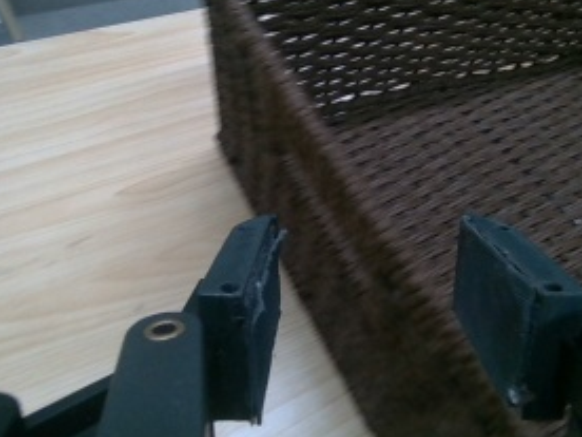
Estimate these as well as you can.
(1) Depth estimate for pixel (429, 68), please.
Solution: 32.5 cm.
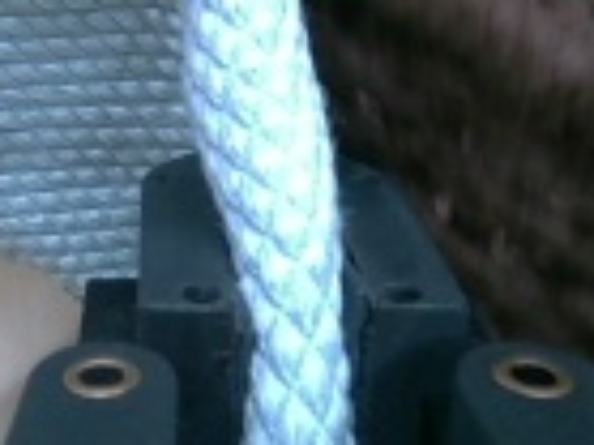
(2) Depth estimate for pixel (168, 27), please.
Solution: 10.5 cm.
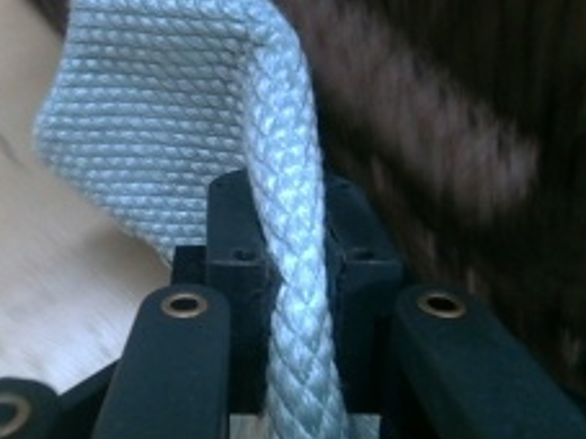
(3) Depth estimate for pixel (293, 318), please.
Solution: 8.1 cm.
